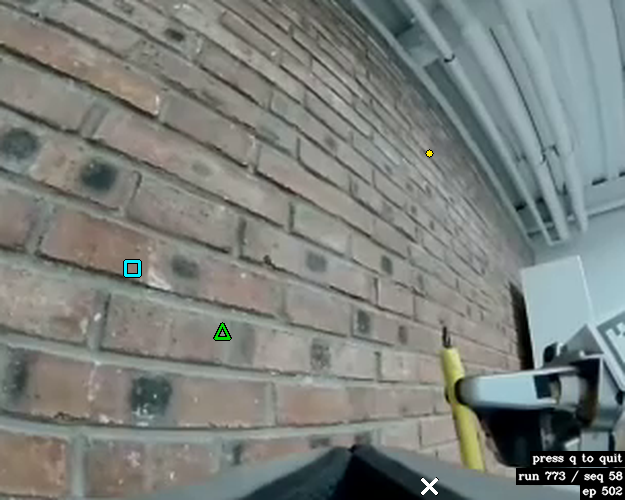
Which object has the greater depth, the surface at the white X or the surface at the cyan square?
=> surface at the cyan square
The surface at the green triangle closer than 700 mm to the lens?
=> Yes.
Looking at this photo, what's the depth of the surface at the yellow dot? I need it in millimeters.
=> 896
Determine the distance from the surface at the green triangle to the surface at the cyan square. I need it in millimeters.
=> 103
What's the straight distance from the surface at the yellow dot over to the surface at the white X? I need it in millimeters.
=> 960
